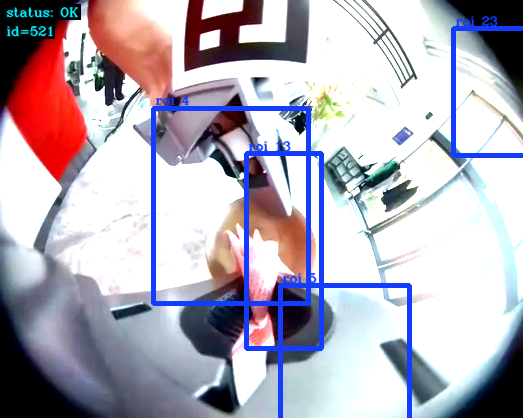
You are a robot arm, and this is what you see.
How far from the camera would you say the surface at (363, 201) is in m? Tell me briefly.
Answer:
Depth: 2.46 metres.
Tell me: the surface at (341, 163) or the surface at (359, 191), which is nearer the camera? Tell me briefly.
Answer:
The surface at (359, 191) sits closer.
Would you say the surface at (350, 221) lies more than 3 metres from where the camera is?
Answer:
no
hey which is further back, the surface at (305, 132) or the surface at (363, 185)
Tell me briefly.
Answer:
The surface at (363, 185) is more distant.
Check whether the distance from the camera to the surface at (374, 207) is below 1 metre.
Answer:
no
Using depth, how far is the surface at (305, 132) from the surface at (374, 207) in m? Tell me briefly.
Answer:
Roughly 2.95 metres.
